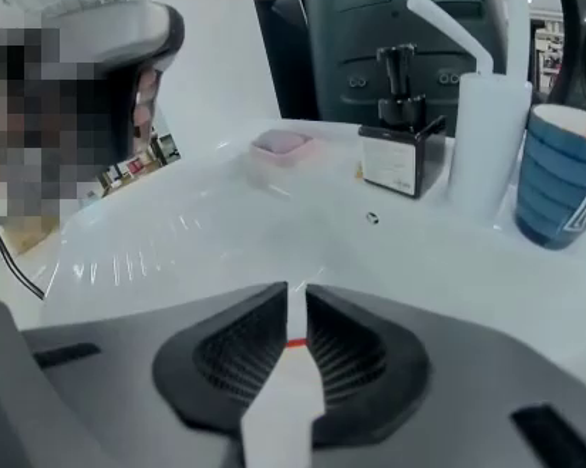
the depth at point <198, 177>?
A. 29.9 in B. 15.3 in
B. 15.3 in
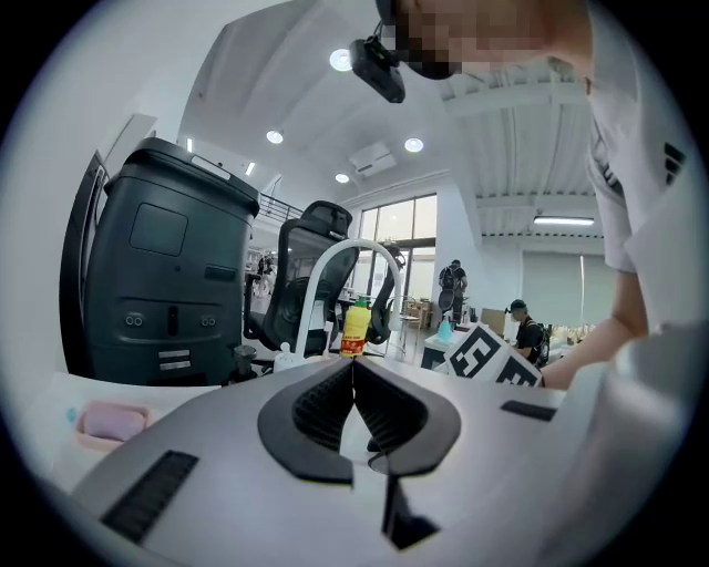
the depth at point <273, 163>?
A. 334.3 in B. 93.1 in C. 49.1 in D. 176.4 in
D. 176.4 in
